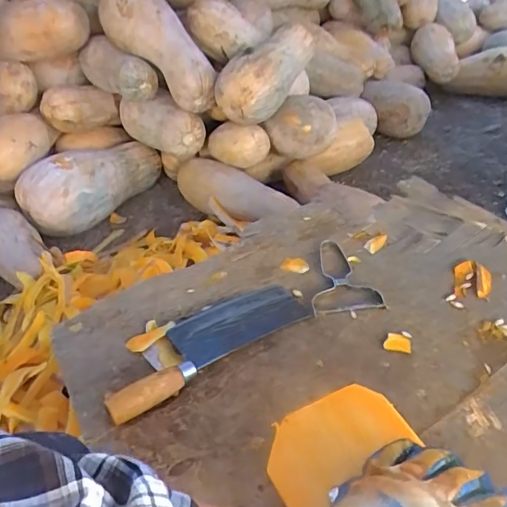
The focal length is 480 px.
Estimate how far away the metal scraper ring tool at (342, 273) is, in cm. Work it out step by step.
Edges: (332, 240), (332, 313)
Actual size across the view ≈ 10.3 cm
Size in pixels = 313 - 240 = 73 px
Depth = focal length * actual size / size in pixels = 480 * 10.3 / 73 = 67.7 cm
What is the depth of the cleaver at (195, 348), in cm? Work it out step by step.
Edges: (105, 403), (292, 292)
Actual size across the view ≈ 26.6 cm
Size in pixels = sqrt((292 - 105)^2 + (403 - 292)^2) = 217 px
Depth = focal length * actual size / size in pixels = 480 * 26.6 / 217 = 58.8 cm
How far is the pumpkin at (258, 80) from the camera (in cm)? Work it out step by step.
Edges: (301, 25), (227, 118)
Actual size across the view ≈ 31.5 cm
Size in pixels = sqrt((301 - 227)^2 + (118 - 25)^2) = 119 px
Depth = focal length * actual size / size in pixels = 480 * 31.5 / 119 = 127.1 cm
